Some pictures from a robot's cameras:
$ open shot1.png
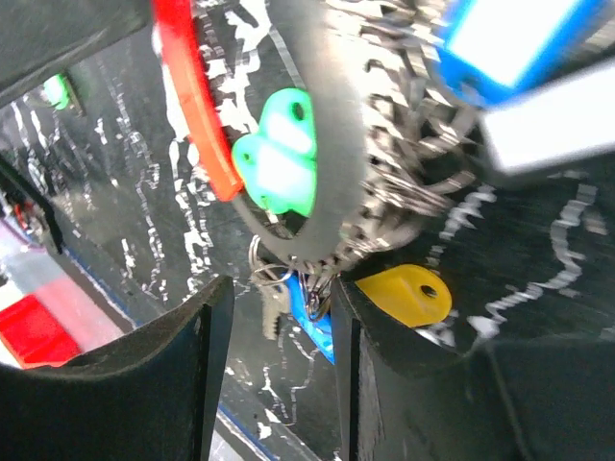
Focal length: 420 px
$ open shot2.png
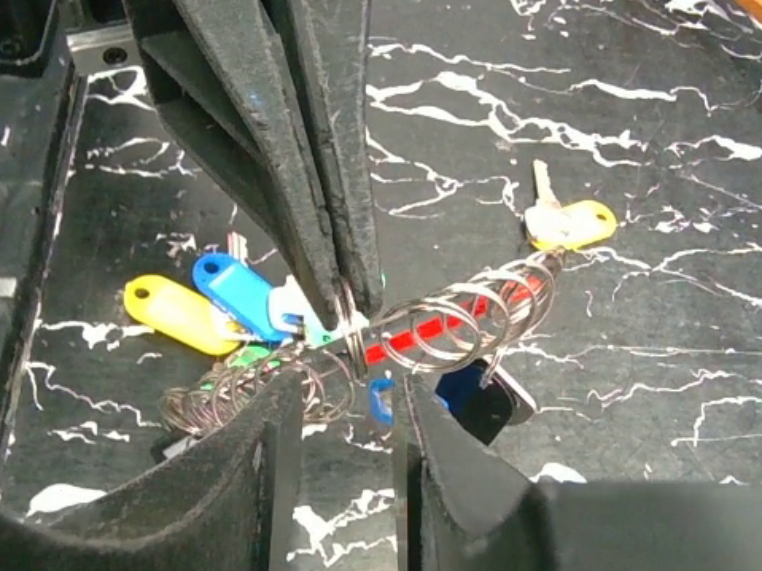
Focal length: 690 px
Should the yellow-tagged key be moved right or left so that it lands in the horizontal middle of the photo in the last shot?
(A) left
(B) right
B

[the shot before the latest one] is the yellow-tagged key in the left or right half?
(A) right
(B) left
A

